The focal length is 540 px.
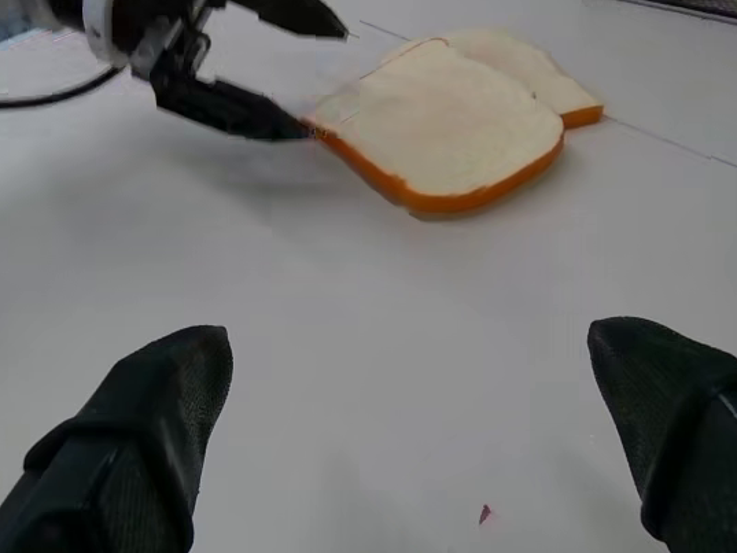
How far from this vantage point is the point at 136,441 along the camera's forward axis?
0.212 ft

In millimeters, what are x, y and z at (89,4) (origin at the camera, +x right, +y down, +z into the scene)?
(-125, -122, 241)

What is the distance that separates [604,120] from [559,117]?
0.048 m

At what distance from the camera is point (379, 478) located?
183 mm

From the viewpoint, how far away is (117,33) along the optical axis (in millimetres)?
251

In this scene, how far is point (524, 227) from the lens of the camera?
10.63 inches

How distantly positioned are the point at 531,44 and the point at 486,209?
0.587 feet

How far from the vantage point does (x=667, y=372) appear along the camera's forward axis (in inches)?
3.02

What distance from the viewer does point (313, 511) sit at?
175 mm

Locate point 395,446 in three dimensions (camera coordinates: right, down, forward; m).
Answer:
(0.010, 0.060, 0.190)

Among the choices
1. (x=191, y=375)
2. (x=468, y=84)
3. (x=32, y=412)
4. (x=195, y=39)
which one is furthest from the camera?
(x=468, y=84)

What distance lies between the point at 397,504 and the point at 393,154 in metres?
0.186

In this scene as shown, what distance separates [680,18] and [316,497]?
405 mm

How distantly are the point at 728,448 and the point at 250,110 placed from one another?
0.236 metres

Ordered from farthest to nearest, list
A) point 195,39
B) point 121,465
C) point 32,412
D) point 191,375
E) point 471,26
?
1. point 471,26
2. point 195,39
3. point 32,412
4. point 191,375
5. point 121,465

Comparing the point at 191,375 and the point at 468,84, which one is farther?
the point at 468,84

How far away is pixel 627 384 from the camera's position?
8.7 centimetres

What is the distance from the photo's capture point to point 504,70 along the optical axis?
0.355 m

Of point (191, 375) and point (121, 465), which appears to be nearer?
point (121, 465)

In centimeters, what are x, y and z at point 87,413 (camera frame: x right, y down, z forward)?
(-3.6, 1.7, 6.7)

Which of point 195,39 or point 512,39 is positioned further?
point 512,39

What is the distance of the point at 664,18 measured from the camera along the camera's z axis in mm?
390

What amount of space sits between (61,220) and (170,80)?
127mm
